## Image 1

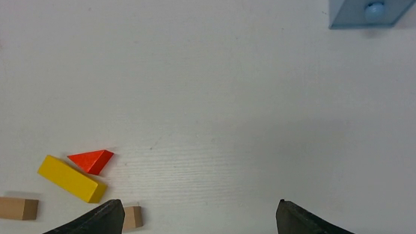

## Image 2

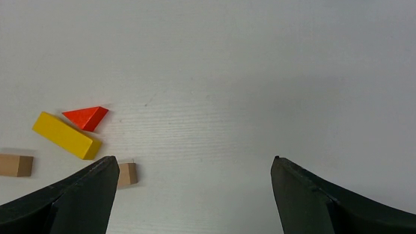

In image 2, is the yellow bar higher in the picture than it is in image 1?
Yes.
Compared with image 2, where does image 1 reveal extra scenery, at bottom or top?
Top.
